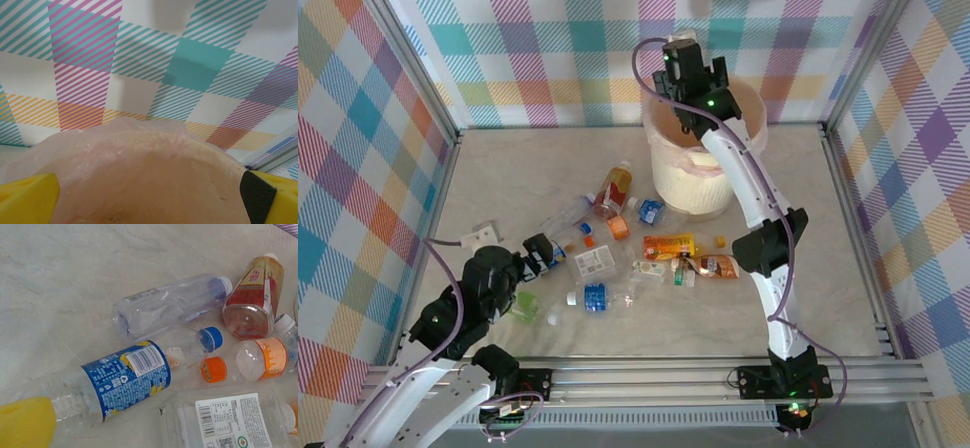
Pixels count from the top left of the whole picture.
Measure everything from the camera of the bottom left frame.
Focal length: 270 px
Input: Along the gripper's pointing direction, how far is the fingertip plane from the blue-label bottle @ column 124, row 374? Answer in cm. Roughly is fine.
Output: 13
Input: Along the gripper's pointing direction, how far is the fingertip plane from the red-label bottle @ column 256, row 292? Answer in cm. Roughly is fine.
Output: 28
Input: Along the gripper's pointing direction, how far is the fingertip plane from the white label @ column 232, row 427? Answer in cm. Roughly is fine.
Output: 13
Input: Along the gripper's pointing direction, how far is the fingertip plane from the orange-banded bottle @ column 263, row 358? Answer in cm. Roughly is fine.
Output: 21
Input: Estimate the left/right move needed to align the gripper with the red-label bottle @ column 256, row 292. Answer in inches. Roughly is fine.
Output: 4 to the right
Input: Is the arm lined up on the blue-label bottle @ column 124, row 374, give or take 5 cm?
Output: no
